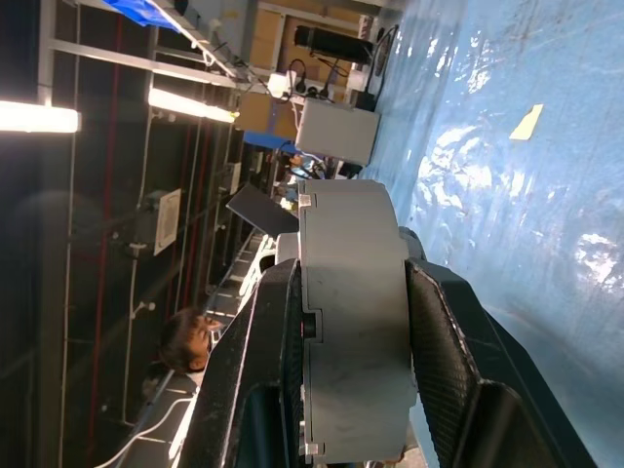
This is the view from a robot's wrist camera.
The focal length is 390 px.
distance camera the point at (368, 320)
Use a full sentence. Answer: The distance between the camera and the point at (368, 320) comes out to 3.3 in.
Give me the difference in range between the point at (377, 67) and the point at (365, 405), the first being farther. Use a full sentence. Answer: The camera's distance to the point at (377, 67) is greater than its distance to the point at (365, 405) by 32.9 in.
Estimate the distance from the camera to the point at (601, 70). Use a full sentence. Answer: From the lens, the point at (601, 70) is about 5.2 in away.
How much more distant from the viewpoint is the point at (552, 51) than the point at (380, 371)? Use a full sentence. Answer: Measured from the camera, the point at (552, 51) sits behind the point at (380, 371) by 3.0 in.
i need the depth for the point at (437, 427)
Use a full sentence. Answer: The point at (437, 427) has a depth from the camera of 2.8 in.
